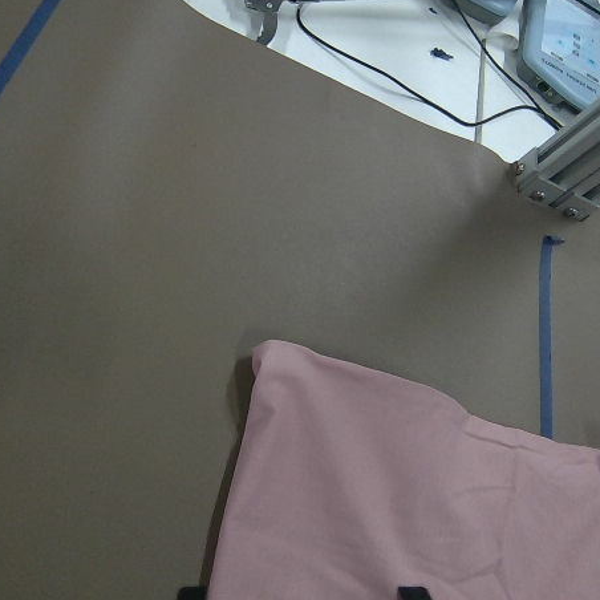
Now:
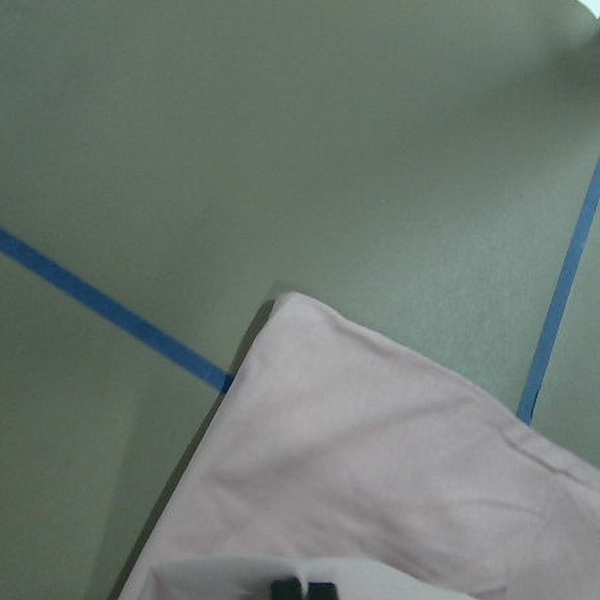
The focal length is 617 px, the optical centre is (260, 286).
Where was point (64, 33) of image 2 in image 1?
[57, 199]
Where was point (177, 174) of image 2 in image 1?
[190, 341]
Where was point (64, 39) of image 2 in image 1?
[58, 206]
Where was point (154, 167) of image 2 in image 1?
[169, 338]
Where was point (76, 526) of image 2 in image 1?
out of view
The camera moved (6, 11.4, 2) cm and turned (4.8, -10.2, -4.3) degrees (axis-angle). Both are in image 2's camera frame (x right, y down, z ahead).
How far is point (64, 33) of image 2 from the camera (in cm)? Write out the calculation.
In image 1: (57, 199)
Lens distortion: small
Corrected for the turn = (57, 199) rotated by (-4.8, 10.2, 4.3) degrees = (179, 244)
Parallax in y = 244 - 33 = 211 px
Pixels from centre = 244 - 286 = -42 px
Depth = (focal length × move down - pixels from centre × move ahead) / parallax = (617 × 11.4 - (-42) × 2) / 211 = (7033.8 - (-84)) / 211 = 7117.8 / 211 = 33.7 cm
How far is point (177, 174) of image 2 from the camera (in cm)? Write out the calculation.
In image 1: (190, 341)
Lens distortion: small
Corrected for the turn = (190, 341) rotated by (-4.8, 10.2, 4.3) degrees = (294, 392)
Parallax in y = 392 - 174 = 218 px
Pixels from centre = 392 - 286 = 106 px
Depth = (focal length × move down - pixels from centre × move ahead) / parallax = (617 × 11.4 - 106 × 2) / 218 = (7033.8 - 212) / 218 = 6821.8 / 218 = 31.3 cm
